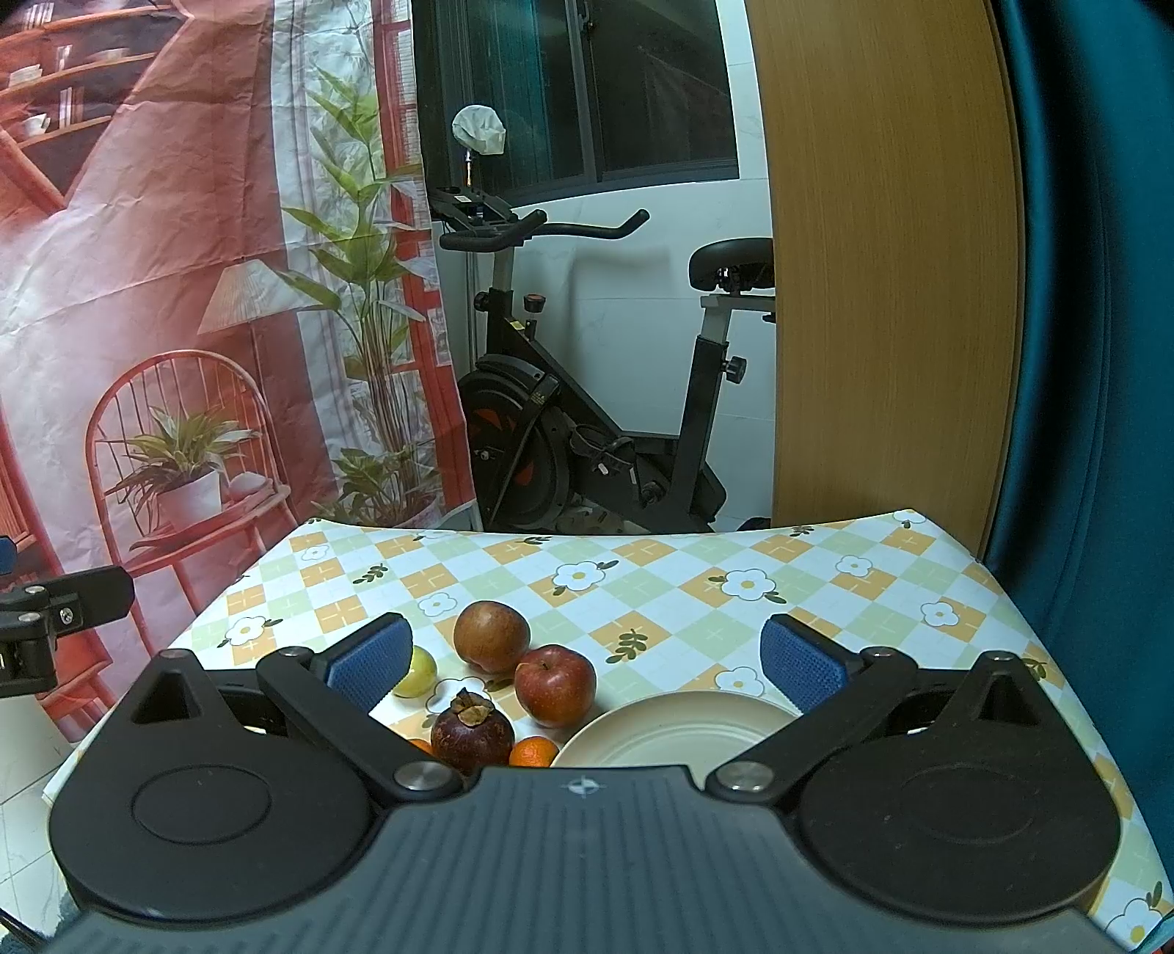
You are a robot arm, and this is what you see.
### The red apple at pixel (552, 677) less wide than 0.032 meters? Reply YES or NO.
NO

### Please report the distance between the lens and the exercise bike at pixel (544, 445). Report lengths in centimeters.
about 135.8 centimeters

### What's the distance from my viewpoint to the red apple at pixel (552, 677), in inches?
about 14.4 inches

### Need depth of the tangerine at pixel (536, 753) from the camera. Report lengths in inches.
about 12.9 inches

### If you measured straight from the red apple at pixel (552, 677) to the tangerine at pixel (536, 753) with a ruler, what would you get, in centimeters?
about 5.6 centimeters

